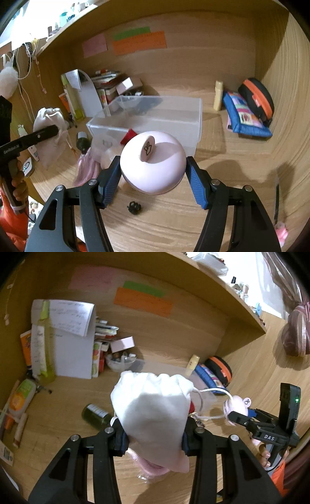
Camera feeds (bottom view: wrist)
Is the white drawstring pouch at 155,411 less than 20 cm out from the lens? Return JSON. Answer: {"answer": true}
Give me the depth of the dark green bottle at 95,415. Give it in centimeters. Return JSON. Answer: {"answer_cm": 18.8}
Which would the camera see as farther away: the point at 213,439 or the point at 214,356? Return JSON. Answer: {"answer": "point at 214,356"}
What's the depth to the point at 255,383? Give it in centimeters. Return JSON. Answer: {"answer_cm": 34.8}
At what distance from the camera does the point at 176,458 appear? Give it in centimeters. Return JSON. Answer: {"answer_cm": 9.3}
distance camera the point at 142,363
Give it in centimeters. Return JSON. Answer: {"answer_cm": 35.1}
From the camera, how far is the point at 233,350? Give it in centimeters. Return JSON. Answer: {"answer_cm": 45.9}
